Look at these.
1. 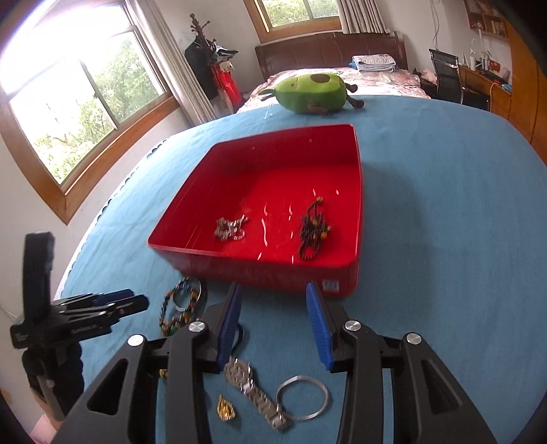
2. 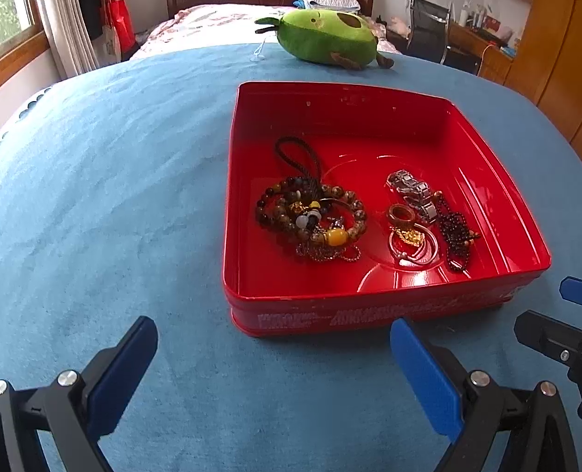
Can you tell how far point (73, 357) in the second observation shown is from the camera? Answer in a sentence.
Relative to the camera, point (73, 357) in the second observation shown sits at a depth of 157 mm.

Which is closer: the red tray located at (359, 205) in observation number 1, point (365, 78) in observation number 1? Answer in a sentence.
Of the red tray located at (359, 205) in observation number 1 and point (365, 78) in observation number 1, nearest the camera position is the red tray located at (359, 205) in observation number 1.

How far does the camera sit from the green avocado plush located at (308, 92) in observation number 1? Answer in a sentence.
Looking through the camera, the green avocado plush located at (308, 92) in observation number 1 is about 412 mm away.

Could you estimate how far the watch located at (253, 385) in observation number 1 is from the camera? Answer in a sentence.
The z-distance from the camera to the watch located at (253, 385) in observation number 1 is 162 mm.

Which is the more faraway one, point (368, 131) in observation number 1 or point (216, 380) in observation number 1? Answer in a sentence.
For point (368, 131) in observation number 1 versus point (216, 380) in observation number 1, the deeper object is point (368, 131) in observation number 1.

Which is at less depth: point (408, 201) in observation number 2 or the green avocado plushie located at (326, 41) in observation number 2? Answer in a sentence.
Depth-wise, of point (408, 201) in observation number 2 and the green avocado plushie located at (326, 41) in observation number 2, the nearer is point (408, 201) in observation number 2.

